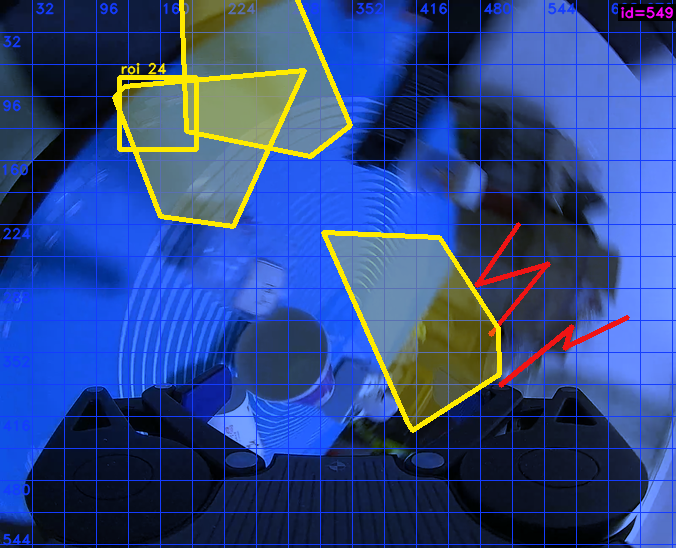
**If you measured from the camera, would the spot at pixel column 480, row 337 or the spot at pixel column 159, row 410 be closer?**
The spot at pixel column 159, row 410.

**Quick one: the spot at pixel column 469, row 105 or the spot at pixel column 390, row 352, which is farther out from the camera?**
The spot at pixel column 469, row 105.

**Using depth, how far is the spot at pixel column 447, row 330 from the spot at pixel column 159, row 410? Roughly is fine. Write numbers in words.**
One hundred seventy-eight centimetres.

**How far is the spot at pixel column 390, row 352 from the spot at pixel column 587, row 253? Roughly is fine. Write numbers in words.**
Eighty-five centimetres.

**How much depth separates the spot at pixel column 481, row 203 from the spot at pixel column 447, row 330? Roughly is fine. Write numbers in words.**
Fifty-six centimetres.

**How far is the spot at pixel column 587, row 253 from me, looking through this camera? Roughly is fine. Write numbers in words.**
Eighty-seven centimetres.

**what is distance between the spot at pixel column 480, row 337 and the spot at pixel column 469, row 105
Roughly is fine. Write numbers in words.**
One hundred seven centimetres.

